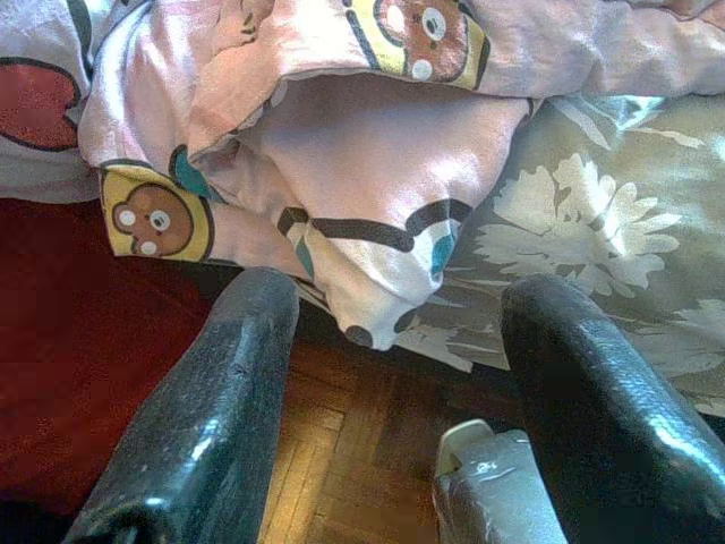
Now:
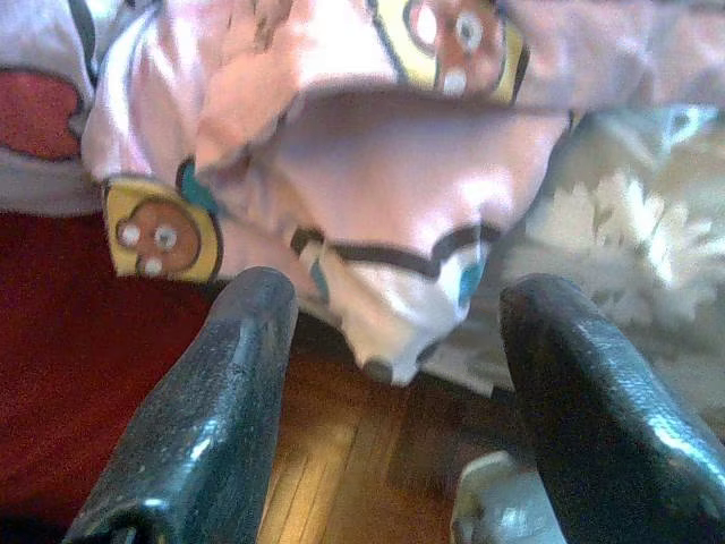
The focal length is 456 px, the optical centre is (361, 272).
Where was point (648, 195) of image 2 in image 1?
[602, 174]
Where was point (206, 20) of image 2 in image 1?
[197, 17]
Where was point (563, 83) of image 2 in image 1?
[522, 72]
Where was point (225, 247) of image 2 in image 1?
[217, 229]
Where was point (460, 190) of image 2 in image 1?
[431, 170]
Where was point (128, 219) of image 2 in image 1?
[124, 203]
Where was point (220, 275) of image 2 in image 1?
[212, 256]
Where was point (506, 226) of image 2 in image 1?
[474, 203]
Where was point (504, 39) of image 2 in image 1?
[466, 31]
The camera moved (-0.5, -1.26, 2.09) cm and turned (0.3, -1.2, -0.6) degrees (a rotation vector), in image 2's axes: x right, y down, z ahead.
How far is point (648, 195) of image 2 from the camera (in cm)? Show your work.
Match in image 1: (602, 174)
Lens distortion: small
Corrected for the turn = (602, 174) rotated by (-0.3, 1.2, 0.6) degrees = (615, 178)
Shift in x = 615 - 648 = -33 px
Pixels from centre = 615 - 361 = 254 px
Depth = (focal length × move right - pixels from centre × move ahead) / shift = (456 × (-0.5) - 254 × 2.09) / (-33) = (-228 - 530.86) / (-33) = -758.86 / (-33) = 23.0 cm
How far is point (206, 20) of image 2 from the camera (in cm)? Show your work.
Match in image 1: (197, 17)
Lens distortion: small
Corrected for the turn = (197, 17) rotated by (-0.3, 1.2, 0.6) degrees = (211, 20)
Shift in x = 211 - 206 = 5 px, too small to triangulate
Depth by eye ≈ 25.8 cm
